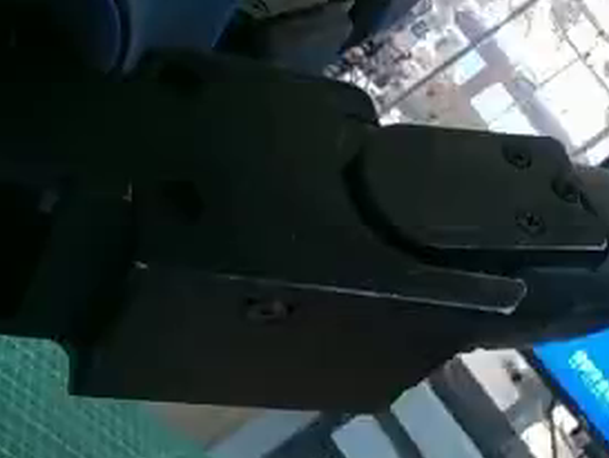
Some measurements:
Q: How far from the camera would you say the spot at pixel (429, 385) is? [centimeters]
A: About 105.9 cm
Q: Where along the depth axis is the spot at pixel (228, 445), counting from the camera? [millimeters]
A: About 1303 mm
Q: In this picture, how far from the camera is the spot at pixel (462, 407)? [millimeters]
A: About 1120 mm
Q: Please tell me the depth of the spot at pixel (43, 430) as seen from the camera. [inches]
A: About 17.8 in
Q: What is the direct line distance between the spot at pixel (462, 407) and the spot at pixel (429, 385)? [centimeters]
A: About 8.9 cm
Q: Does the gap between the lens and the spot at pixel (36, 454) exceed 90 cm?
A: Nope
